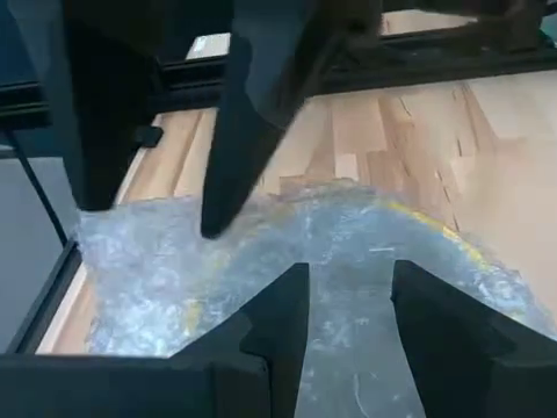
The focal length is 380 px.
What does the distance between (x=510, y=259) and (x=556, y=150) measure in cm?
11.2

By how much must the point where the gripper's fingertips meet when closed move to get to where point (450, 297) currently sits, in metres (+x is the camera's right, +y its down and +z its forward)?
(0.015, 0.000, -0.032)

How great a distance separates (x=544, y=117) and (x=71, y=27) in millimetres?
325

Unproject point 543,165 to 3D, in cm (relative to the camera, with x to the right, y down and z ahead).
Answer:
(19.0, -3.1, 25.1)

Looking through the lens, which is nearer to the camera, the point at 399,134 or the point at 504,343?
the point at 504,343

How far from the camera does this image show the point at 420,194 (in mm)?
257

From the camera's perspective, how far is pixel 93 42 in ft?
0.37

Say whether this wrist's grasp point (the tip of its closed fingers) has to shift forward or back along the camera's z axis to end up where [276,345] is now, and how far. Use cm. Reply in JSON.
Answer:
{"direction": "back", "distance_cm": 4.6}

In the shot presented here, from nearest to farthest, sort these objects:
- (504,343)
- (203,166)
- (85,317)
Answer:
(504,343) → (85,317) → (203,166)

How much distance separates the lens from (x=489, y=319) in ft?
0.22

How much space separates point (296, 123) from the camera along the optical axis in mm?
341

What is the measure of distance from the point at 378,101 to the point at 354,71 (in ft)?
0.13

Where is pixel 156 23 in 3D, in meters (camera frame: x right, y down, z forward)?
(-0.041, -0.063, 0.131)

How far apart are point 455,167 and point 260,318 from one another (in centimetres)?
24.4

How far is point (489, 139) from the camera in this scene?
279 millimetres

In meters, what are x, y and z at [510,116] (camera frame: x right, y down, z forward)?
(0.192, -0.077, 0.292)

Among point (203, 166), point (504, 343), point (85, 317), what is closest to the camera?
point (504, 343)

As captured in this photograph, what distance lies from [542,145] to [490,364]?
276 mm

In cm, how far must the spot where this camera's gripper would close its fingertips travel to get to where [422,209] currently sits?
16.1

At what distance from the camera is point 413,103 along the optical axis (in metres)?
0.33

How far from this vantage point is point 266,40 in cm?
9.7

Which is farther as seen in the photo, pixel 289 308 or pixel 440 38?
pixel 440 38

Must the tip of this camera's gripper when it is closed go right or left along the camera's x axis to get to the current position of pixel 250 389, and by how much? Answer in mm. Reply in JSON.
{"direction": "left", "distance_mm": 24}

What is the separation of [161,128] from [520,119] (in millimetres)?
322

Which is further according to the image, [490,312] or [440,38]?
[440,38]

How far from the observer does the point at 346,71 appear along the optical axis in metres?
0.35

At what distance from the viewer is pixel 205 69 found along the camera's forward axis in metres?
0.40
